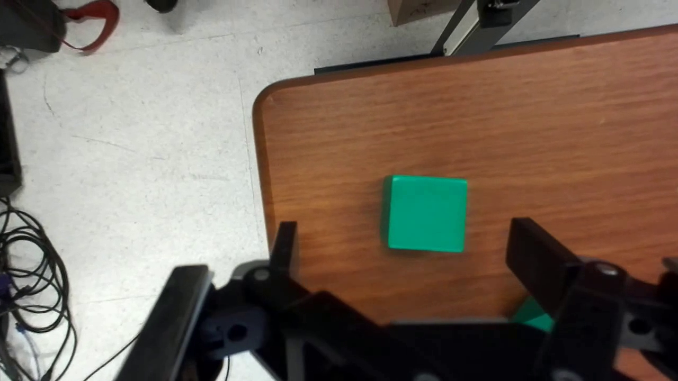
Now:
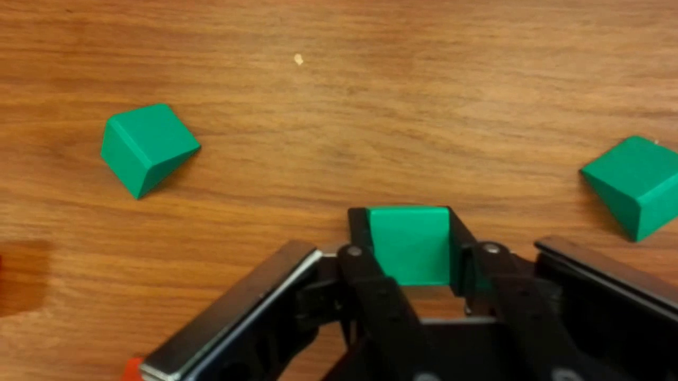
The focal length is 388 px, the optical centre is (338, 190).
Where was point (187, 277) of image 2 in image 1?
out of view
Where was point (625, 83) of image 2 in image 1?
out of view
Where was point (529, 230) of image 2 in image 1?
out of view
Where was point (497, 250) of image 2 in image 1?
on the gripper
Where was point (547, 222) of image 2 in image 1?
out of view
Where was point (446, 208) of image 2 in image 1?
moved
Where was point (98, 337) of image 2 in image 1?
out of view
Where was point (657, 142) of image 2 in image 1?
out of view
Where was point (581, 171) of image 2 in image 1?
out of view
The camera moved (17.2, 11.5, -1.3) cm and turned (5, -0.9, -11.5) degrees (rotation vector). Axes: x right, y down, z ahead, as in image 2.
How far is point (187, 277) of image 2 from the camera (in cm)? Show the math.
In image 1: out of view, so can't triangulate
Depth by eye ~ 18.5 cm
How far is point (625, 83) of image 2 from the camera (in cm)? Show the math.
In image 1: out of view, so can't triangulate
Depth by eye ~ 18.3 cm
